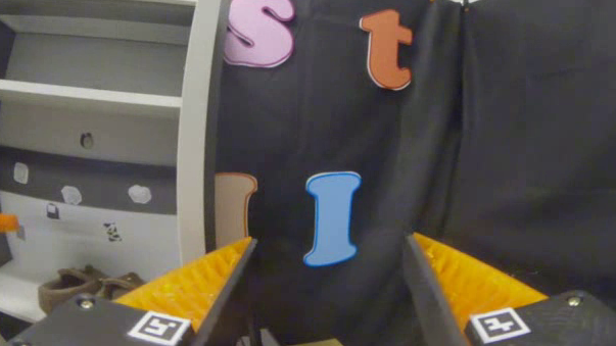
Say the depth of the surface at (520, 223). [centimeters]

73.2 cm

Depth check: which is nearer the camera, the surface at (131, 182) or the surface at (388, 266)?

The surface at (131, 182)

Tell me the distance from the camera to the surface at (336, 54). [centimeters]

77.7 cm

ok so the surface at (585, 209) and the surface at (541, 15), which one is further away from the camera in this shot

The surface at (541, 15)

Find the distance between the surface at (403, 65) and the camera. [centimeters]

85.4 cm

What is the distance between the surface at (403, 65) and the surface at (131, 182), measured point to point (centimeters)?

77.9 cm

